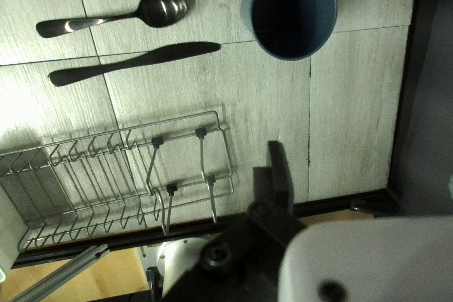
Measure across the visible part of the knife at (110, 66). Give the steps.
True span ≈ 23.4 cm
Endpoints: (50, 80), (216, 43)
Span in pixels = sqrt((216 - 50)^2 + (80 - 43)^2) = 170 px
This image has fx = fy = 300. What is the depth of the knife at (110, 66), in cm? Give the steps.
Distance from the camera = focal length * true span / span in pixels = 300 * 23.4 / 170 = 41.3 cm
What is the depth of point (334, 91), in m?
0.495
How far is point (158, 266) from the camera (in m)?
0.578
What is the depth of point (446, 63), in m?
0.471
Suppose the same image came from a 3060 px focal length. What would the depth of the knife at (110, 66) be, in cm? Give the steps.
Distance from the camera = focal length * true span / span in pixels = 3060 * 23.4 / 170 = 421.2 cm
